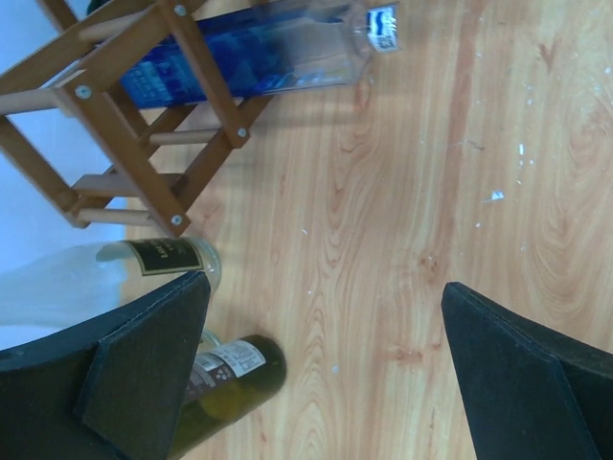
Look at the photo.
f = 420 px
Gripper yanks the brown slat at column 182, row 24 sideways, camera view: which way does it go, left or right?
[A] left [B] right
B
Would the brown slat get closer to the centre if the camera's view shifted right?
[A] no [B] yes
A
If the bottle at column 238, row 371 were pushed farther away from the gripper in the camera view, which side of the gripper would it end up on, right or left?
[A] right [B] left
B
